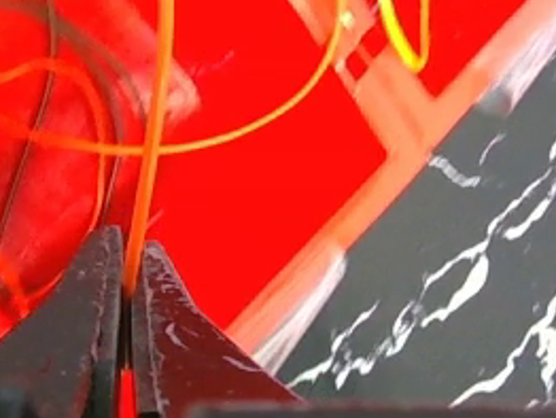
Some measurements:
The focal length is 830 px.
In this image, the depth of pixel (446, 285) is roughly 35 cm.
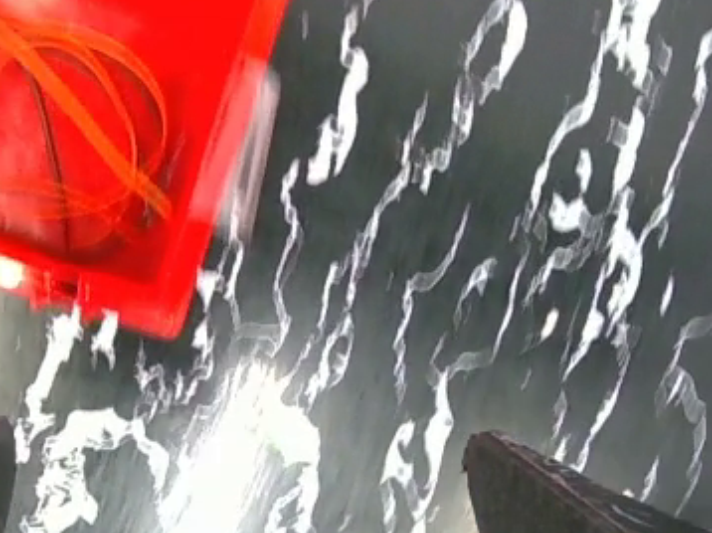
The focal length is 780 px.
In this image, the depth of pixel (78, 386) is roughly 29 cm.
